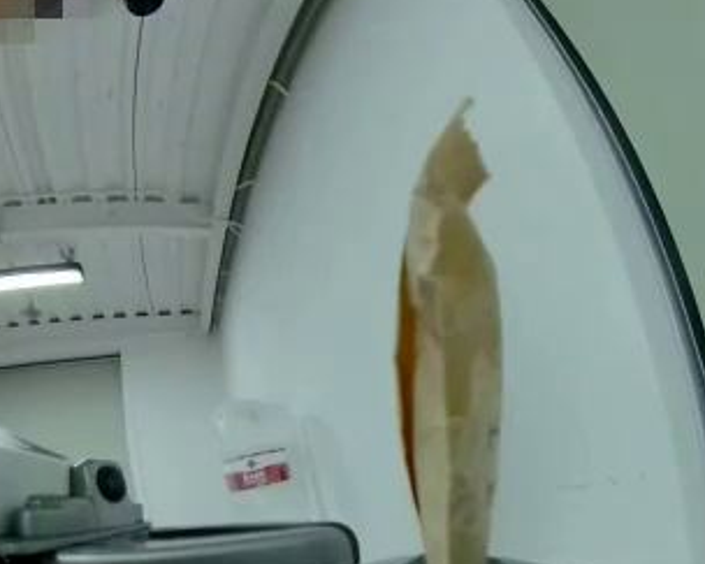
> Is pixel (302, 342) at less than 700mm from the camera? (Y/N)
N
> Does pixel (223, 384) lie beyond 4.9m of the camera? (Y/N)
N
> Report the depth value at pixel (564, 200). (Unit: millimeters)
The camera is 347mm from pixel (564, 200).
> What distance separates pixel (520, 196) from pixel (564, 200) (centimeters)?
Just about 6.8cm.
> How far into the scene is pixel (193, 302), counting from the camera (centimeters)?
It's roughly 394.1cm from the lens.
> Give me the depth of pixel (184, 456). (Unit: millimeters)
3319mm from the camera.
